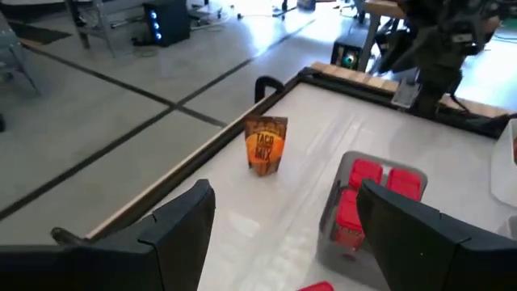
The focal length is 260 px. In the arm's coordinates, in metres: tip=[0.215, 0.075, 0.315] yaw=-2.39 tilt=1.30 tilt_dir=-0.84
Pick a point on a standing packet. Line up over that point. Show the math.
Standing packet: at (265, 145)
Spot straight below the gripper: below the image
Offset right in the image ≈ 0.009 m
Offset up in the image ≈ 0.345 m
Image right, in the arm's axes = (cos(yaw), sin(yaw)) = (cos(-2.39), sin(-2.39)) = (-0.731, -0.683)
Image up, in the arm's axes = (-sin(yaw), cos(yaw)) = (0.683, -0.731)
Move = offset right × image right + offset up × image up = 0.009 × (-0.731, -0.683) + 0.345 × (0.683, -0.731) = (0.229, -0.258) m
Goal = tip + move = (0.215, 0.075) + (0.229, -0.258) = (0.444, -0.183) m
Distance to move = √(0.229² + (-0.258)²) = 0.345 m
Lined up to begin with (within 0.02 m)? 0.345 ≥ 0.02, so no
